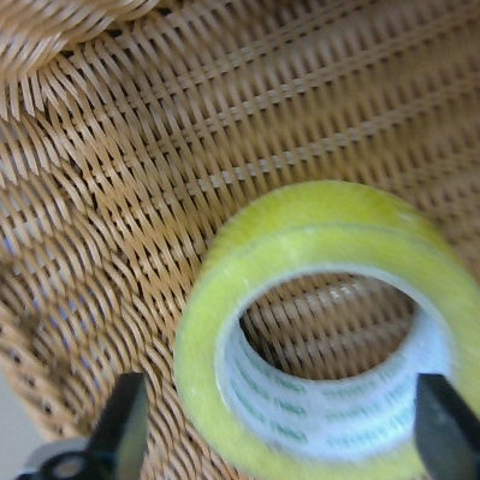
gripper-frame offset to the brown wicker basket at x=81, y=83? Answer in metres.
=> Move 0.075 m left, 0.095 m up and 0.075 m forward.
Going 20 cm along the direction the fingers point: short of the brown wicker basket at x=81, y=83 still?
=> No
